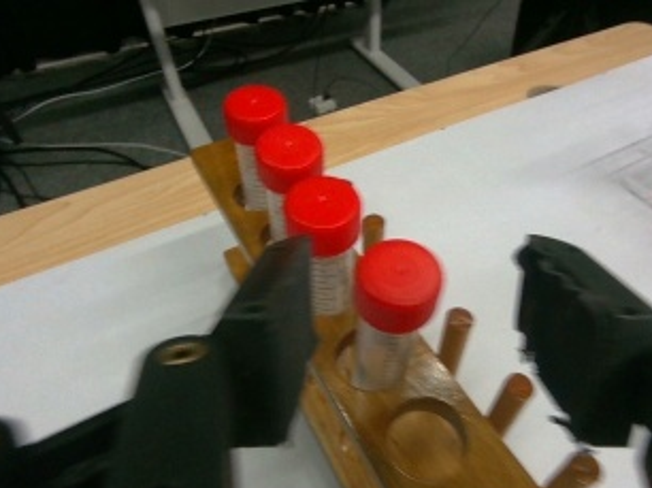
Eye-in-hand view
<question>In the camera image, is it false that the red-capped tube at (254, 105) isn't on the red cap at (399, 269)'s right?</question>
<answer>No.</answer>
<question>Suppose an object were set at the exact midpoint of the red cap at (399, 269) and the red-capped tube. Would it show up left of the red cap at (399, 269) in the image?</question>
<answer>Yes.</answer>
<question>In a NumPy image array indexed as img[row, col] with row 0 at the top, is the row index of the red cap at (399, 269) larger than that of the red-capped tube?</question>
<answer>Yes.</answer>
